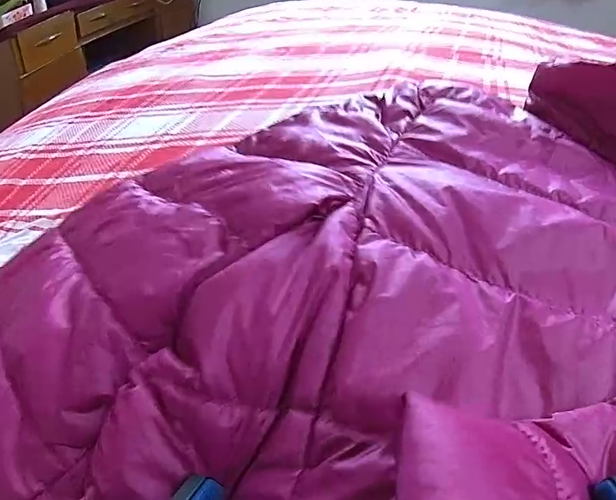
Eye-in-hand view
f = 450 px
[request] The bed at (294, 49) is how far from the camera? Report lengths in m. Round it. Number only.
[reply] 0.53
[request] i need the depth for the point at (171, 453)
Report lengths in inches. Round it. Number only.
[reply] 4
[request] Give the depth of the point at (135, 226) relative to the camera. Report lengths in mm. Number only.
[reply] 164
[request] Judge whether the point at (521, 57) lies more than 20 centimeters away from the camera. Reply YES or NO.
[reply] YES
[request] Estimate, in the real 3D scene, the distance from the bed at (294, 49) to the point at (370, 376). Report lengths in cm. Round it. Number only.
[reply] 52
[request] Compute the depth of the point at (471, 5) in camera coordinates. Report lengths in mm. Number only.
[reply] 1627
